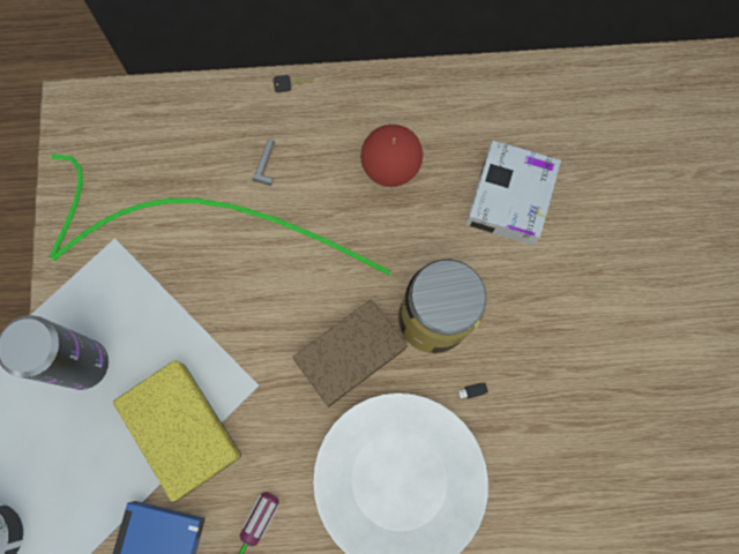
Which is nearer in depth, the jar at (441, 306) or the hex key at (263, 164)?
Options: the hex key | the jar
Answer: the jar
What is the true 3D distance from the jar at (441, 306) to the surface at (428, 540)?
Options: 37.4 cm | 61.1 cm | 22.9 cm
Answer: 22.9 cm
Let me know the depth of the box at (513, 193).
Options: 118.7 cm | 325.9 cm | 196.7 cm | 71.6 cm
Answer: 71.6 cm
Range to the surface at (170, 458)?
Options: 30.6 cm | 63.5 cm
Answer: 63.5 cm
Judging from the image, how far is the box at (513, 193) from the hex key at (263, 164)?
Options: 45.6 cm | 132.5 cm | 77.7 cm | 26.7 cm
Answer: 26.7 cm
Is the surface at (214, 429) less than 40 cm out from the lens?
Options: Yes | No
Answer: No
